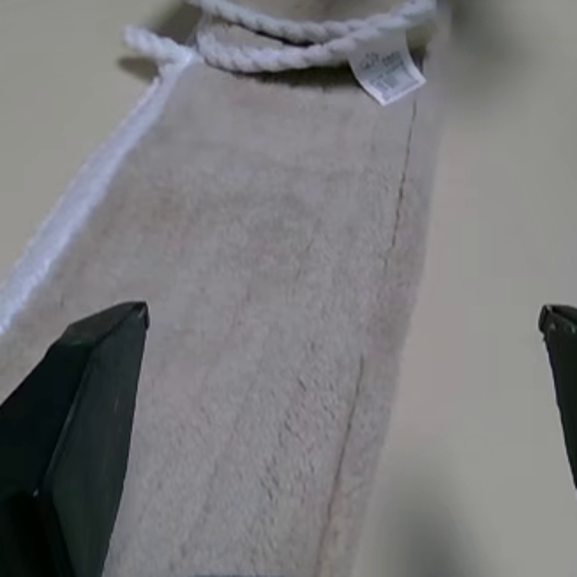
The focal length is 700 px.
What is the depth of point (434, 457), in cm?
17.9
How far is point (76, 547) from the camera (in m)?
0.083
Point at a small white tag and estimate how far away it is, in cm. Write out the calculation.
Pixel: (382, 64)
Edges: (374, 43), (402, 98)
Size in the image = √((402 − 374)² + (98 − 43)²) = 62 px
Physical size ≈ 2.7 cm
Depth = focal length × physical size ÷ size in the image = 700 × 2.7 ÷ 62 = 30.5 cm
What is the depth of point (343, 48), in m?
0.291
